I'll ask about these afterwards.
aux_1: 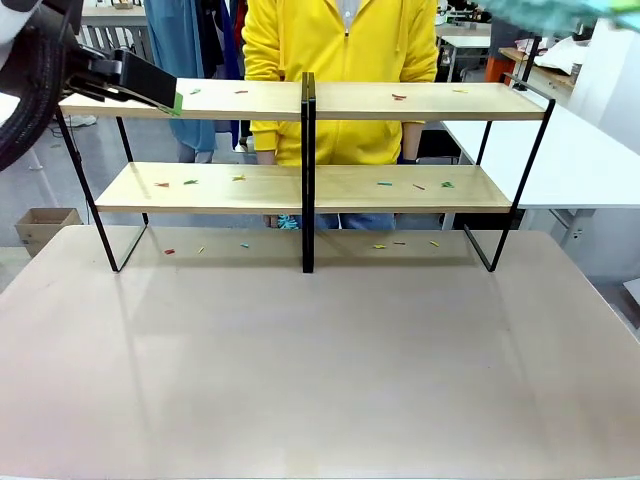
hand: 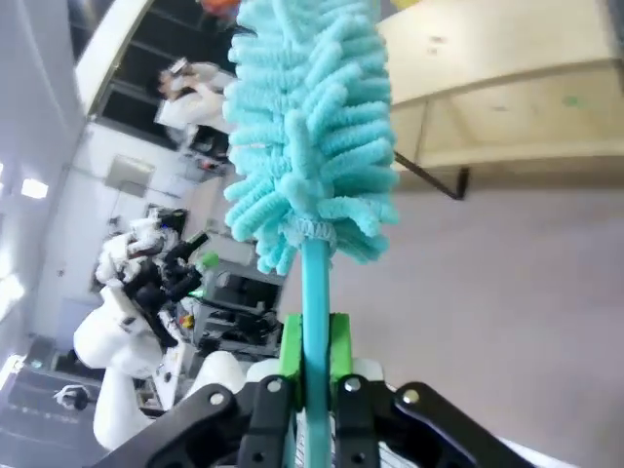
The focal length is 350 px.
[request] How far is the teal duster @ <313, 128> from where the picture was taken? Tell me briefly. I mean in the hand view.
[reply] 4.5 in.
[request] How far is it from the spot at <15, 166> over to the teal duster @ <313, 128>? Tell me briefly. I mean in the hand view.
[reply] Around 154.2 in, point to point.
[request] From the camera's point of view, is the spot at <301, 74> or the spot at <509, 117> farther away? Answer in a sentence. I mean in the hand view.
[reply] The spot at <509, 117> is more distant.
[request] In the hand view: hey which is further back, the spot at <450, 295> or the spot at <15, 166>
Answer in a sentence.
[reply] The spot at <15, 166> is more distant.
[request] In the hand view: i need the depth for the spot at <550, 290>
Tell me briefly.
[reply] Around 19.5 in.
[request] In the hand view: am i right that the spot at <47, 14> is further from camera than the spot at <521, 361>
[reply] Yep.
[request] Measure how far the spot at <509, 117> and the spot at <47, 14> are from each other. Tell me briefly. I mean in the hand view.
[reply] Estimated: 120.1 in.
